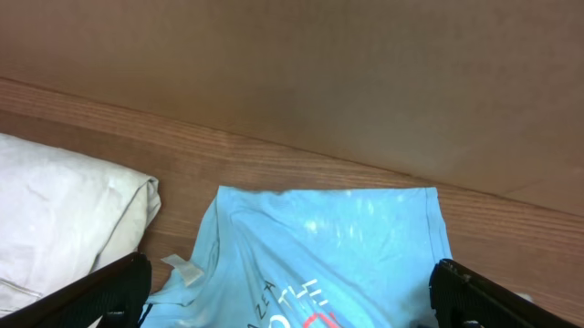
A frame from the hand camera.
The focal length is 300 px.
jaw alignment to the white tag at pixel (189, 271):
left 13.2cm / down 21.6cm
left/right shift for the blue fabric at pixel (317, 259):
right 3.3cm
